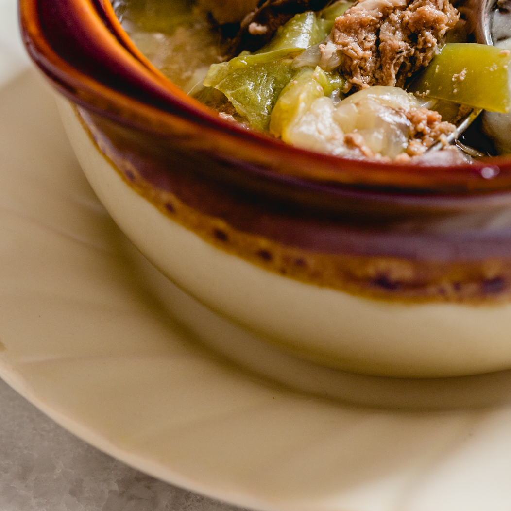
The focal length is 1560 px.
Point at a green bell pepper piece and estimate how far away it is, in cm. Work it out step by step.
Location: (467, 76)
Edge pixels: (419, 75), (507, 77)
Apparent size = √((507 - 419)² + (77 - 75)²) = 88 px
Real size ≈ 1.4 cm
Depth = focal length · real size / apparent size = 1560 · 1.4 / 88 = 24.8 cm
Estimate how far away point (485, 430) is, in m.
0.225
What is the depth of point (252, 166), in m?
0.204
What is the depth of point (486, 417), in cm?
22.7
